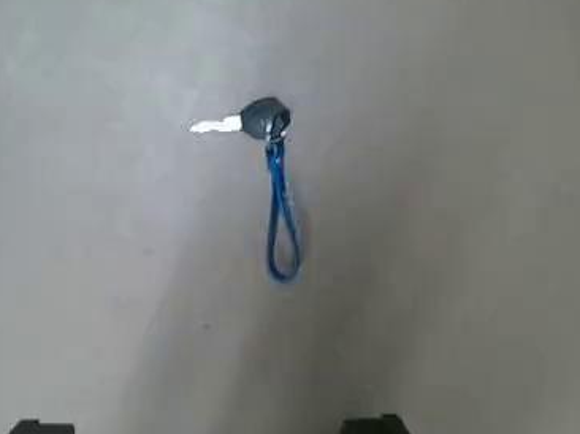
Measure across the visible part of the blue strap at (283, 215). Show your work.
True size ≈ 10.1 cm
Edge pixels: (282, 140), (284, 282)
Size in pixels = sqrt((284 - 282)^2 + (282 - 140)^2) = 142 px
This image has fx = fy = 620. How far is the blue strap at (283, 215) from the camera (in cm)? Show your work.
Distance = focal length * true size / size in pixels = 620 * 10.1 / 142 = 44.1 cm
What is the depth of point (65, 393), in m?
0.450
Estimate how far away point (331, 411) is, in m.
0.461
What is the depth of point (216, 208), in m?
0.430
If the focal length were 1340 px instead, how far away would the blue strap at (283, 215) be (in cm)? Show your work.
Distance = focal length * true size / size in pixels = 1340 * 10.1 / 142 = 95.3 cm
